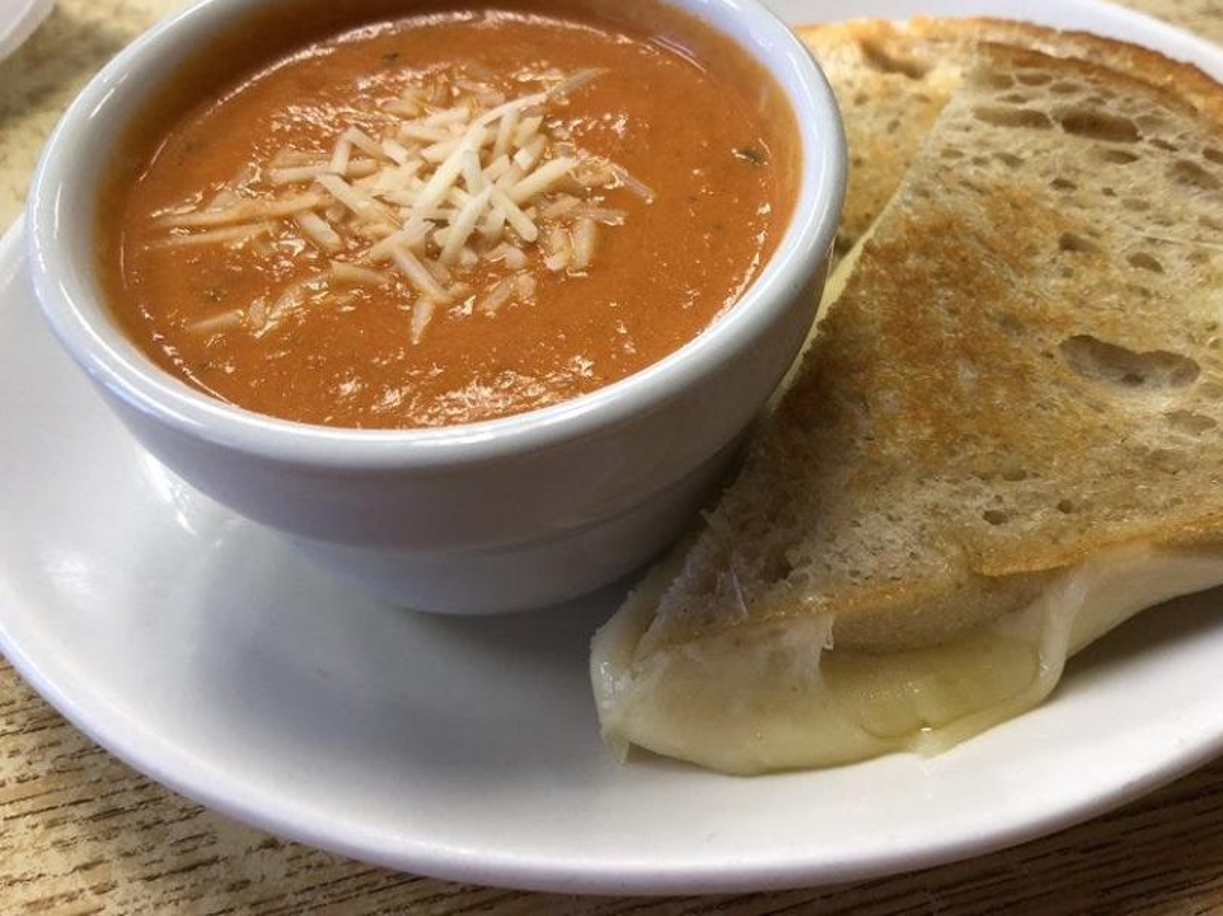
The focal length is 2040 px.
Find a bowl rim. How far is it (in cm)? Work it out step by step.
Location: (492, 433)
Endpoints: (38, 300), (842, 167)
Size in the image = sqrt((842 - 38)**2 + (300 - 167)**2) = 815 px
True size ~ 11.0 cm
Distance from the camera = focal length * true size / size in the image = 2040 * 11.0 / 815 = 27.5 cm
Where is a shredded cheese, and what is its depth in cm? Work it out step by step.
Location: (417, 206)
Endpoints: (145, 247), (649, 188)
Size in the image = sqrt((649 - 145)**2 + (247 - 188)**2) = 507 px
True size ~ 7.5 cm
Distance from the camera = focal length * true size / size in the image = 2040 * 7.5 / 507 = 30.2 cm
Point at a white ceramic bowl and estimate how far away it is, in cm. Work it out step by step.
Location: (481, 472)
Endpoints: (40, 297), (789, 363)
Size in the image = sqrt((789 - 40)**2 + (363 - 297)**2) = 752 px
True size ~ 10.2 cm
Distance from the camera = focal length * true size / size in the image = 2040 * 10.2 / 752 = 27.7 cm
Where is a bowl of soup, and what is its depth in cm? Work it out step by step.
Location: (445, 248)
Endpoints: (34, 278), (832, 224)
Size in the image = sqrt((832 - 34)**2 + (278 - 224)**2) = 800 px
True size ~ 11.6 cm
Distance from the camera = focal length * true size / size in the image = 2040 * 11.6 / 800 = 29.6 cm
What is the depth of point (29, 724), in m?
0.298
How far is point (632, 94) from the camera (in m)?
0.330
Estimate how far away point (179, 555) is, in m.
0.305
